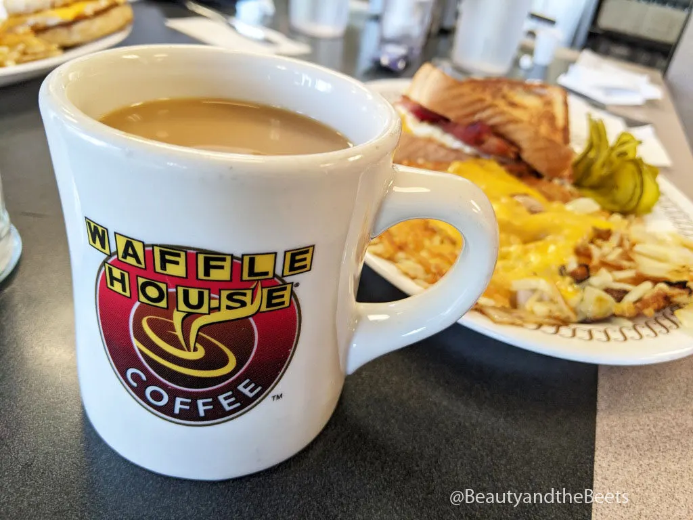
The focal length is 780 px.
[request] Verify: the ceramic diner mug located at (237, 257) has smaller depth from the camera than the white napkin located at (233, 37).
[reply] Yes.
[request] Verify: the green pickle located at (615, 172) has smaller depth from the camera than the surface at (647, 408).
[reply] No.
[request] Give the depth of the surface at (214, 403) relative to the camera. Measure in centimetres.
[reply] About 22 centimetres.
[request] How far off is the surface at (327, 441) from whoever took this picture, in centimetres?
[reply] I'd say 24 centimetres.
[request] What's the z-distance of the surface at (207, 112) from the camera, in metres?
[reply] I'd estimate 0.24 metres.
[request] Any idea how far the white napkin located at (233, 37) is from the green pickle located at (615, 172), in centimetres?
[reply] Roughly 27 centimetres in a straight line.
